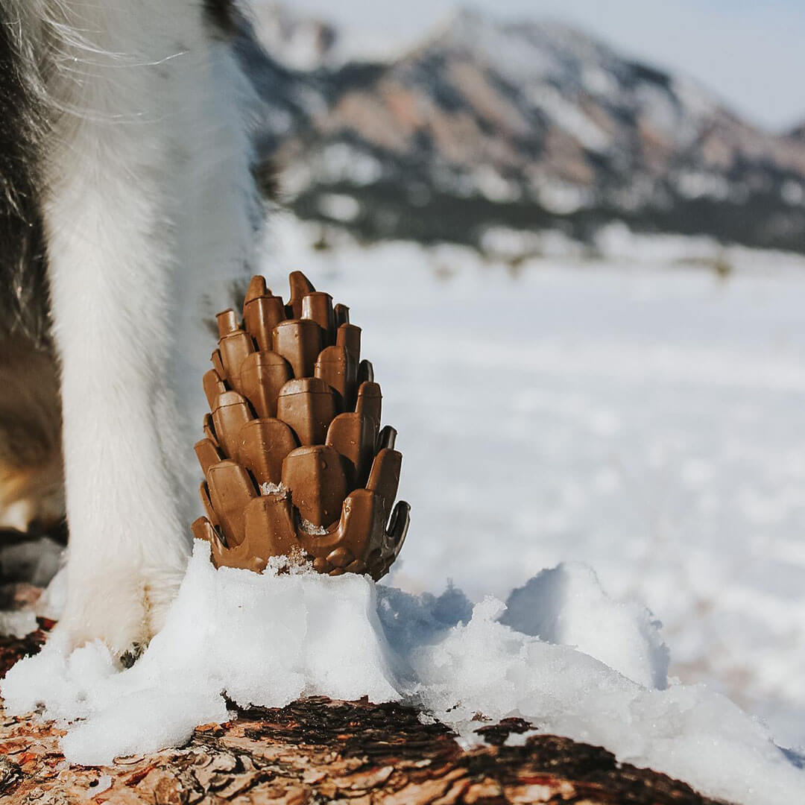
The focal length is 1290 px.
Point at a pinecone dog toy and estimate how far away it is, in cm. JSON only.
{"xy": [296, 440], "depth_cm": 51.5}
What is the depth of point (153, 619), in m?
0.596
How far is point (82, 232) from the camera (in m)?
0.673
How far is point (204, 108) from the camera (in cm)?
71.0
